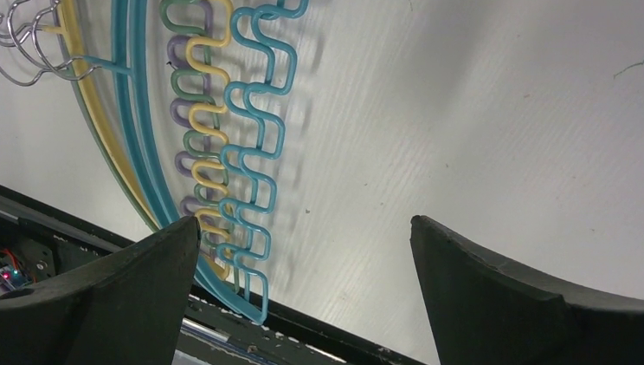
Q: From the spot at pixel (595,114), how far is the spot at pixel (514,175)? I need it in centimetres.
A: approx. 5.7 cm
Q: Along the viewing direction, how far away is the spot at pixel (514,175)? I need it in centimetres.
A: approx. 26.0 cm
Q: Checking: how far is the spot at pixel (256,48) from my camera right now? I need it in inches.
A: approx. 9.4 in
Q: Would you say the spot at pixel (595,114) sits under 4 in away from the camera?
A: no
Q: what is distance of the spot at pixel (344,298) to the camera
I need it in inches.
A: approx. 14.2 in
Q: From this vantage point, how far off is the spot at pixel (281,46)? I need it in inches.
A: approx. 9.6 in
